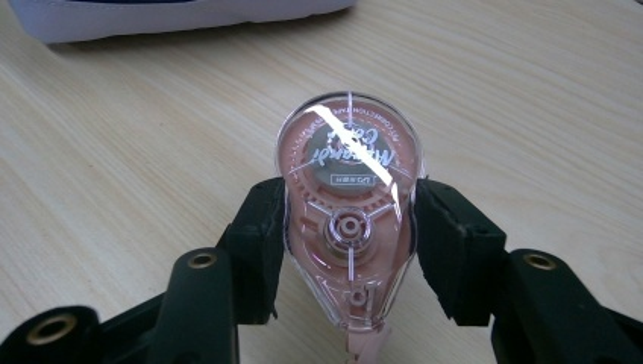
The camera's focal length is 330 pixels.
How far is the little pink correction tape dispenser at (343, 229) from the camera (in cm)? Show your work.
True size ≈ 6.4 cm
Endpoints: (335, 323), (355, 93)
Apparent size = √((355 − 335)² + (323 − 93)²) = 231 px
Distance = focal length × true size ÷ apparent size = 330 × 6.4 ÷ 231 = 9.1 cm
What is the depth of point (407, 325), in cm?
13.7
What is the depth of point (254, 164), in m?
0.17
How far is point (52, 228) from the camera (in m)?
0.15
